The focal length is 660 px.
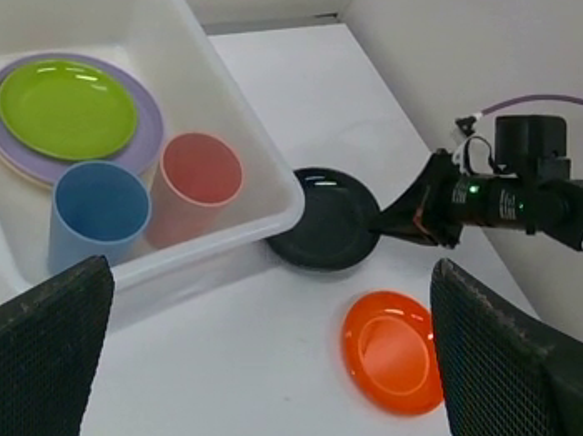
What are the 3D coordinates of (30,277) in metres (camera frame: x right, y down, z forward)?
(-0.259, 0.058, 0.652)

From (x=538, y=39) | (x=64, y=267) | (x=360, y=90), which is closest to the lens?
(x=64, y=267)

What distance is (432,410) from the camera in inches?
30.26

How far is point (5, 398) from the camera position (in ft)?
0.318

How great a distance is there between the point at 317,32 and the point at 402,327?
0.509m

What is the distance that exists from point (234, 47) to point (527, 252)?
521 millimetres

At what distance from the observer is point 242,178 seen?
66.1 centimetres

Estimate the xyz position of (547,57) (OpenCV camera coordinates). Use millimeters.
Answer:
(338, -213, 853)

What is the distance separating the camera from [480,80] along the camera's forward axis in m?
0.944

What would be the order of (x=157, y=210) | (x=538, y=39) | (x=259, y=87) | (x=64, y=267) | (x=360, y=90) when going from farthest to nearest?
(x=360, y=90) > (x=259, y=87) > (x=538, y=39) > (x=157, y=210) > (x=64, y=267)

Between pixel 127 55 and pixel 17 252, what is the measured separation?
0.317 m

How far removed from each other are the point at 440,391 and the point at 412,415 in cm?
4.8

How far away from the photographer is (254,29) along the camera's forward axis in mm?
1003

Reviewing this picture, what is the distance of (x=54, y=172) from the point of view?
0.697m

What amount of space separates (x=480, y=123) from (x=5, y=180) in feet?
2.119

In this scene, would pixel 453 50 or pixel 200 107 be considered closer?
pixel 200 107

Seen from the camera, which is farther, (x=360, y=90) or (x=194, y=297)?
(x=360, y=90)

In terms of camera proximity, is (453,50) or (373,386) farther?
(453,50)

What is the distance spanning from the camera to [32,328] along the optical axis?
10.6cm

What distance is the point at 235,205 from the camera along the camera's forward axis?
726 millimetres

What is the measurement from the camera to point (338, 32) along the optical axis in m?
1.079

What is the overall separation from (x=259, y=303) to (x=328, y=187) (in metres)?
0.193

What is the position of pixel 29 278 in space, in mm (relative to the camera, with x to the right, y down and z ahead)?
(-260, 60, 649)
